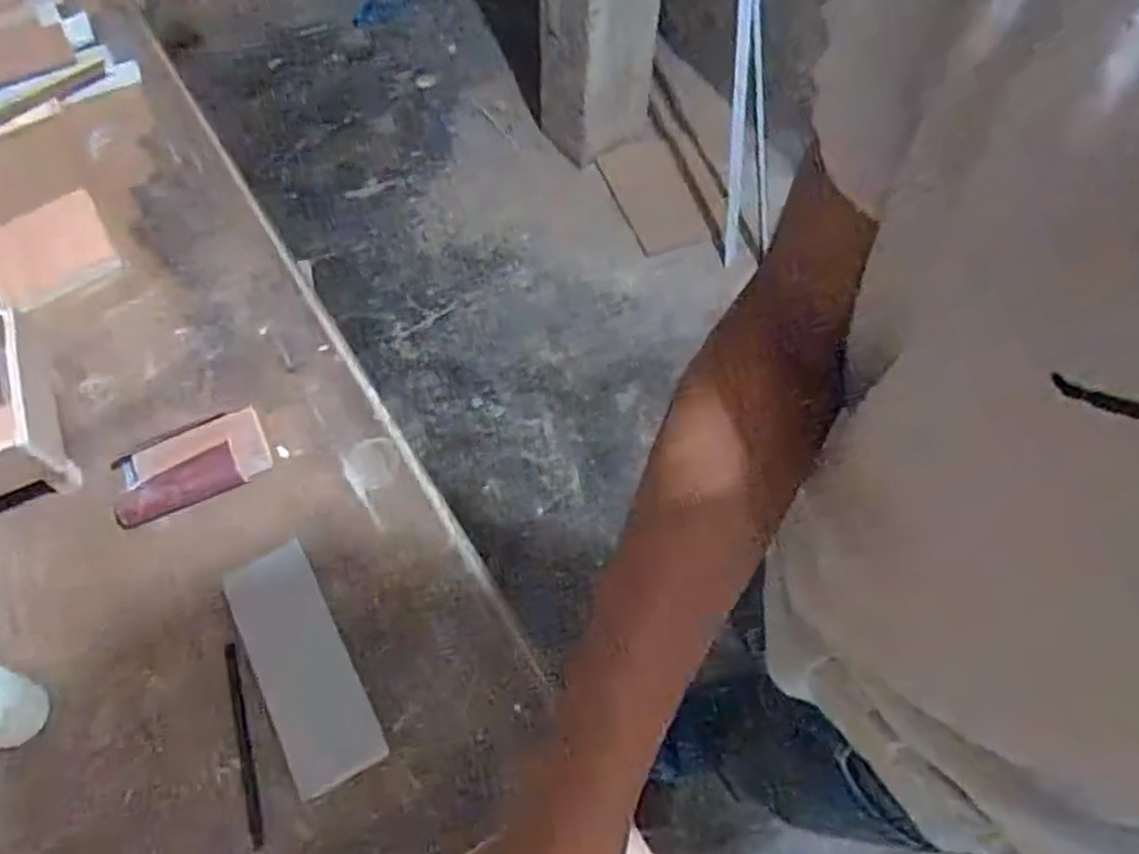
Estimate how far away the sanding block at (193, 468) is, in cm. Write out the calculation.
Edge pixels: (114, 504), (267, 438)
True size across the line of sight ≈ 13.6 cm
Apparent size = √((267 - 114)² + (504 - 438)²) = 167 px
Focal length ≈ 780 px
Distance from the camera = focal length × true size / apparent size = 780 × 13.6 / 167 = 63.5 cm
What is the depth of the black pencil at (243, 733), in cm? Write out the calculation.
Edge pixels: (229, 642), (259, 850)
True size across the line of sight ≈ 14.5 cm
Apparent size = √((259 - 229)² + (850 - 642)²) = 210 px
Distance from the camera = focal length × true size / apparent size = 780 × 14.5 / 210 = 53.9 cm
